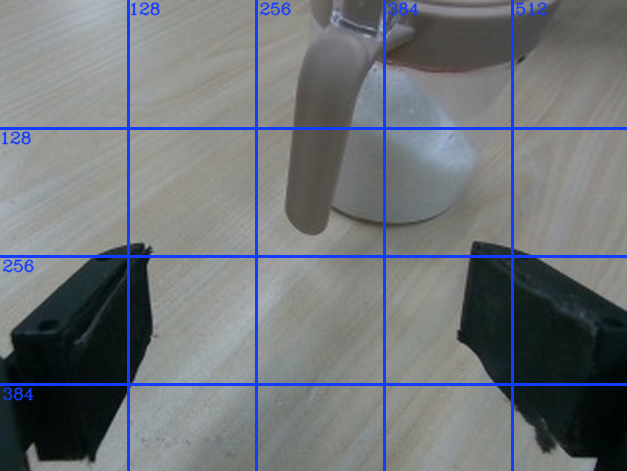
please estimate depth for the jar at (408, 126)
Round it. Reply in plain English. Close to 16 centimeters.
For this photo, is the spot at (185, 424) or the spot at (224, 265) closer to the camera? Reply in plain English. That would be the spot at (185, 424).
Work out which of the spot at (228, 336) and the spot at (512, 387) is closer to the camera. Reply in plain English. the spot at (512, 387)
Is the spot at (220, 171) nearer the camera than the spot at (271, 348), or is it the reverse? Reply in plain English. The spot at (271, 348) is closest.
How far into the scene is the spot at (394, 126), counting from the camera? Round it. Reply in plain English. 16 centimeters, roughly.
